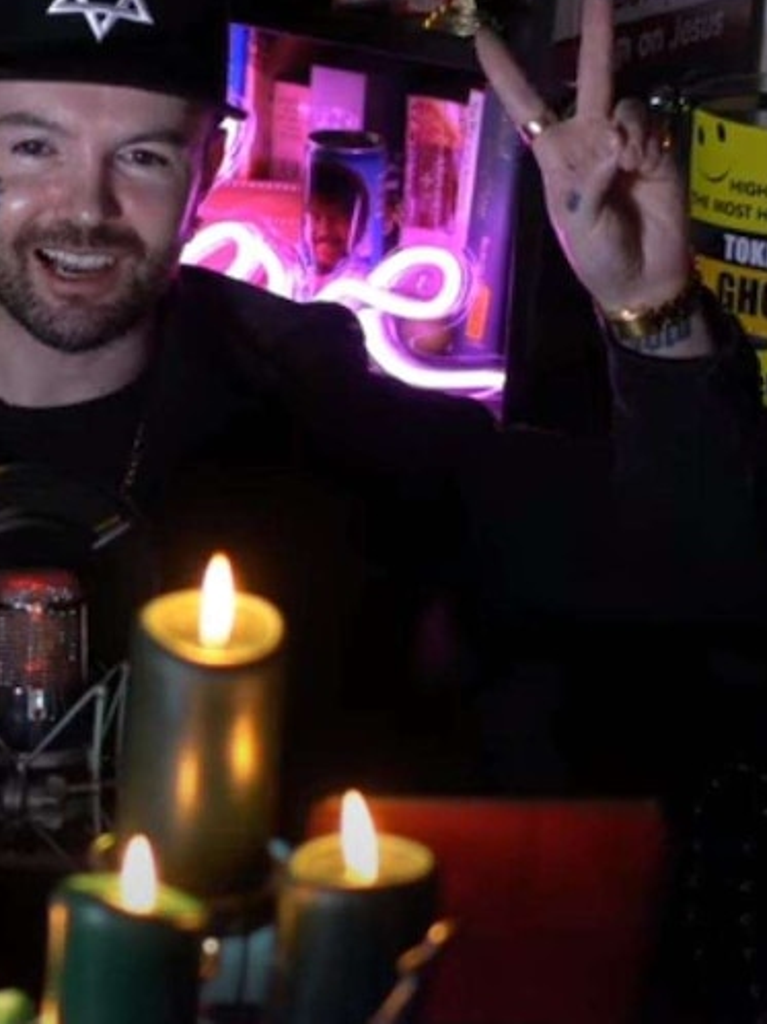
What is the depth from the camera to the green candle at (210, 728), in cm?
118.8
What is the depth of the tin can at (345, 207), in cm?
288.7
